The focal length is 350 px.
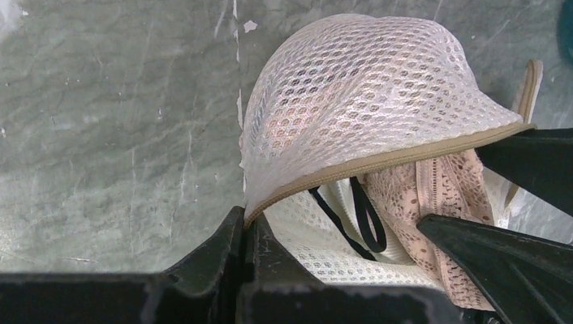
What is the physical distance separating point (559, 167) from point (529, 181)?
1.6cm

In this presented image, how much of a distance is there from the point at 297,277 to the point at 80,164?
156 mm

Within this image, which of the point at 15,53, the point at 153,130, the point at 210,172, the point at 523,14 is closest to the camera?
the point at 15,53

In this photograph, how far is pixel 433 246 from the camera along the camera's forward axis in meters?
0.171

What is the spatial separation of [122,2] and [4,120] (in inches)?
3.25

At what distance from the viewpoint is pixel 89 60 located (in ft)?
0.570

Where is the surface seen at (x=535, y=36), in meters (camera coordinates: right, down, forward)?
(0.232, -0.118, 0.344)

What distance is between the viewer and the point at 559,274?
0.424 feet

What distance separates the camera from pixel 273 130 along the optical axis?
141 mm

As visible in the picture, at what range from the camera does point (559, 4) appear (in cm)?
35.1

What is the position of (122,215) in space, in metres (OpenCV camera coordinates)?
(-0.096, 0.031, 0.197)

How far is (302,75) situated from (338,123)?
1.19 inches

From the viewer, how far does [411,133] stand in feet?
0.409

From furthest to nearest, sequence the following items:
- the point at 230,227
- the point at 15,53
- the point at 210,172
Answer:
1. the point at 210,172
2. the point at 15,53
3. the point at 230,227

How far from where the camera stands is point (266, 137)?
142 mm

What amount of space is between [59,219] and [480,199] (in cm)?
21.2

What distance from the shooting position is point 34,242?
0.177m

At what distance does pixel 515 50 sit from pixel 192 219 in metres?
0.324

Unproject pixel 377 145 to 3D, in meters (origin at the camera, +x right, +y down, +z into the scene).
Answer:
(0.030, -0.005, 0.120)

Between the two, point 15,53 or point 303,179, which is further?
point 15,53

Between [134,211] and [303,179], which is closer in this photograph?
[303,179]

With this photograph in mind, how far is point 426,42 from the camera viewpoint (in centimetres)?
14.8

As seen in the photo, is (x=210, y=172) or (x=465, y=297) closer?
(x=465, y=297)
